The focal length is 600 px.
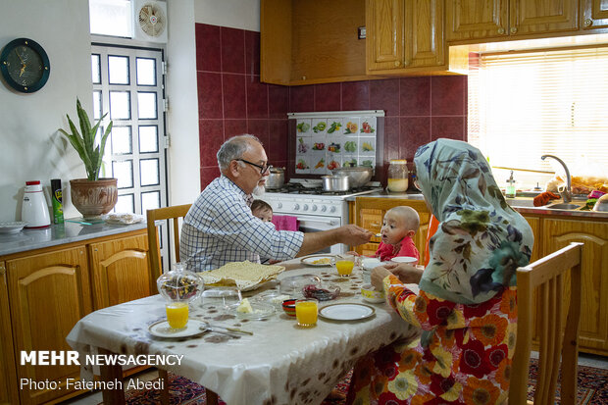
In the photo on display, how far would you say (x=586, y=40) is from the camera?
3711mm

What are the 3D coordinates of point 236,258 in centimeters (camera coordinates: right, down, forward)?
(-29, 24, 254)

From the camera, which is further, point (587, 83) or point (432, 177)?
point (587, 83)

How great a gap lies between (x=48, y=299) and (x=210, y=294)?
1.21 meters

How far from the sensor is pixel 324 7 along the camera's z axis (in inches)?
193

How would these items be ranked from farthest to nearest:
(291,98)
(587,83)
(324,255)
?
(291,98) > (587,83) > (324,255)

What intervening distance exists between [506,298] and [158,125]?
3289 mm

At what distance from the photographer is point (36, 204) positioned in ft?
10.3

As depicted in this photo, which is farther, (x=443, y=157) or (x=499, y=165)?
(x=499, y=165)

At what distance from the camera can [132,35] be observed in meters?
4.09

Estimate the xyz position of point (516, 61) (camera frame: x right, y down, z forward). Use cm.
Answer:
(147, -98, 414)

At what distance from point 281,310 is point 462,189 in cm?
68

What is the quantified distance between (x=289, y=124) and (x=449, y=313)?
3.63 meters

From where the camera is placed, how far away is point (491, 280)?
1657 millimetres

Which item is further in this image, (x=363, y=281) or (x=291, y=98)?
(x=291, y=98)

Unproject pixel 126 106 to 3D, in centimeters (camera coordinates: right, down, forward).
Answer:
(-124, -67, 416)

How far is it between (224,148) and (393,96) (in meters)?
2.26

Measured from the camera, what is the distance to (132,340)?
1713 mm

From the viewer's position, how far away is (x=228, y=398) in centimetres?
147

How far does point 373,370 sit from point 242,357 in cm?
57

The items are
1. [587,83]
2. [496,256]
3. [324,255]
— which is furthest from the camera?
[587,83]

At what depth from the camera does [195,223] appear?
8.24 feet

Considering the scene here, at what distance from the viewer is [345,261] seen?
2324 mm
